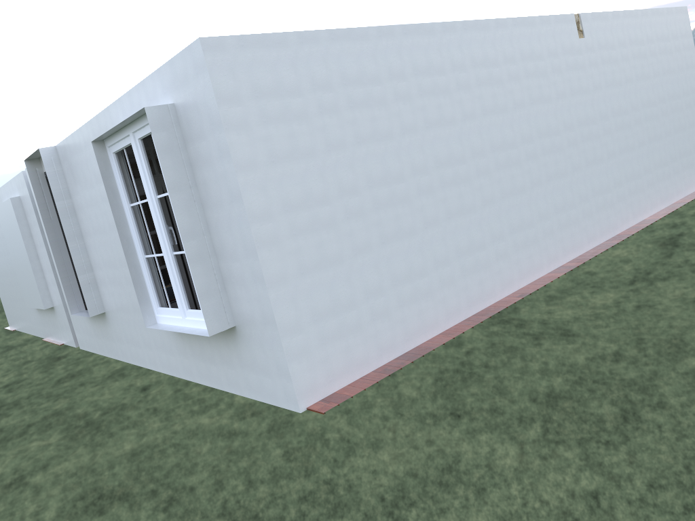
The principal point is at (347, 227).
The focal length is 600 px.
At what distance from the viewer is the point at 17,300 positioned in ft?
42.3

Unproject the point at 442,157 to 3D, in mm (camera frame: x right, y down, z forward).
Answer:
(957, -700, 6076)

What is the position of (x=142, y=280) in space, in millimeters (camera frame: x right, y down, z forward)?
(-2151, 562, 6295)

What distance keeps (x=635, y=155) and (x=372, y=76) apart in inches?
197

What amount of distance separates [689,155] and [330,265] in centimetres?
758

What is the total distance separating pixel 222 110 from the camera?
4574 millimetres

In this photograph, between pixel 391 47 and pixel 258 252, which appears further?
pixel 391 47

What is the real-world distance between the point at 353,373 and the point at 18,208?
775 cm

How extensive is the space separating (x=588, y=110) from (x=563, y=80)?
64 cm

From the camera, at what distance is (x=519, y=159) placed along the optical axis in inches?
272

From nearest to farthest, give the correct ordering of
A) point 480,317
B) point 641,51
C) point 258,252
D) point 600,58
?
point 258,252 < point 480,317 < point 600,58 < point 641,51

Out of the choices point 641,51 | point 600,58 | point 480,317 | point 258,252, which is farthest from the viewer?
point 641,51

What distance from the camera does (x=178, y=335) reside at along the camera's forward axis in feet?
20.8

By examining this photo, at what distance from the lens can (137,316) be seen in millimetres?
7212

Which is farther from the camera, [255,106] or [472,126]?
[472,126]

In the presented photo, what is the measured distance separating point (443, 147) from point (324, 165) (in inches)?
60.6

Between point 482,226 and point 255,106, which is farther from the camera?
point 482,226

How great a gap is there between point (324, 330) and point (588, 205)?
445 cm

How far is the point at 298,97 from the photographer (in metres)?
5.02

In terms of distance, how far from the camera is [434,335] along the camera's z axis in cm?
581

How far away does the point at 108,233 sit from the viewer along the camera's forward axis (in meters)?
7.23

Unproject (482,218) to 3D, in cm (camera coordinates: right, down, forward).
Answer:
(143, -9, 640)

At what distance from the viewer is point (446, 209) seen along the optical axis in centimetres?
606
